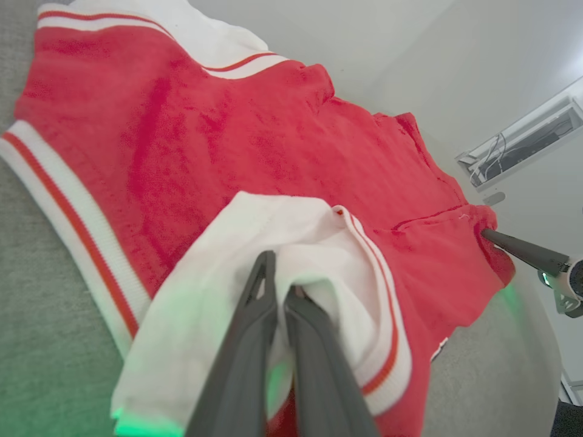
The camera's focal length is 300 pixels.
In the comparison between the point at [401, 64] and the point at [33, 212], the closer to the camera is the point at [33, 212].
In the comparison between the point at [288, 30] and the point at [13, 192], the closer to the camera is the point at [13, 192].
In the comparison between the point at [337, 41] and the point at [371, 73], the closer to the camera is the point at [337, 41].
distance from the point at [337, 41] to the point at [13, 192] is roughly 52 centimeters
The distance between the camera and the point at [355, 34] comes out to 50 centimeters.
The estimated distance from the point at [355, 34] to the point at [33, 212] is 54 centimeters.
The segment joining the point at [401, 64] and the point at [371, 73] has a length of 7 centimeters.
